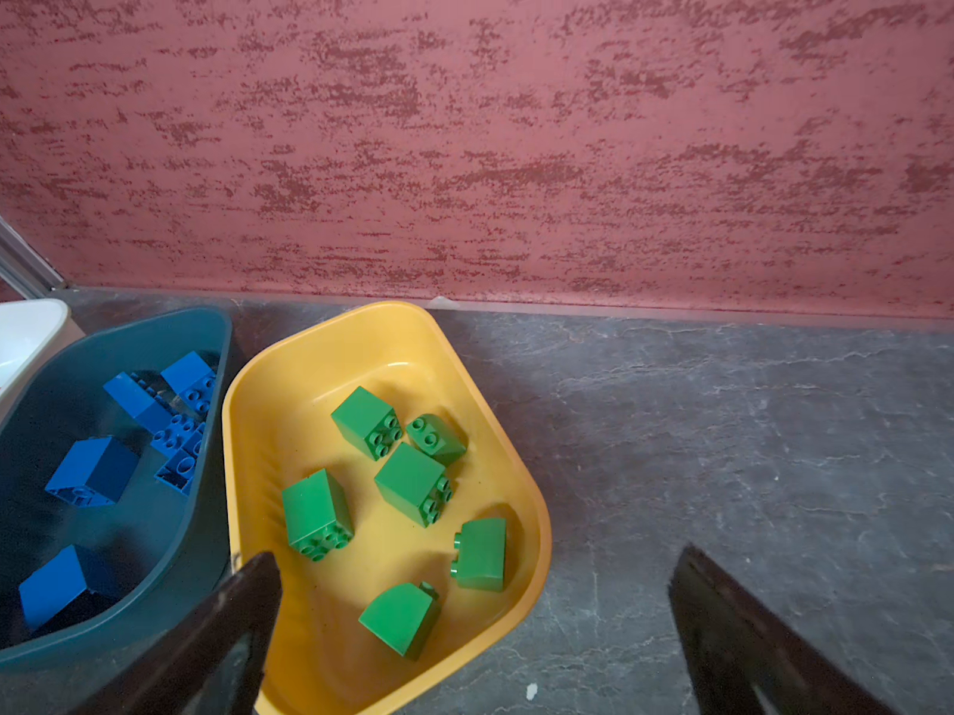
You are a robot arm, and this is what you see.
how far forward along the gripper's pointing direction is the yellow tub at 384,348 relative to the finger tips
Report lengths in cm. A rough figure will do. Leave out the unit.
26
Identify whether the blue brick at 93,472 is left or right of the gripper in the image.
left
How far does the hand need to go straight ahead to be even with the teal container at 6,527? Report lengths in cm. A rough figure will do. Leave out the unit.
14
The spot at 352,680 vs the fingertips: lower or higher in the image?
lower
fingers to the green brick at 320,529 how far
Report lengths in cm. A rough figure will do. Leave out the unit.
20
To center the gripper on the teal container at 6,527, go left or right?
left
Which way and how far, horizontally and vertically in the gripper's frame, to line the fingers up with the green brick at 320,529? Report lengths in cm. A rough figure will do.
left by 9 / down by 12
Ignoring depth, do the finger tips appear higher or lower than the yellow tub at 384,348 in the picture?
lower
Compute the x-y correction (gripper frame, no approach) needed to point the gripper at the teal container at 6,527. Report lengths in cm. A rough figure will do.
left by 32 / down by 14
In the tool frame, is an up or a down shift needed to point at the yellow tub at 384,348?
down
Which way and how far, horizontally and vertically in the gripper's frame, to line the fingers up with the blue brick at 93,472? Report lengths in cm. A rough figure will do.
left by 28 / down by 13
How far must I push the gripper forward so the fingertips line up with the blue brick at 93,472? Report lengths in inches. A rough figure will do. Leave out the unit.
7
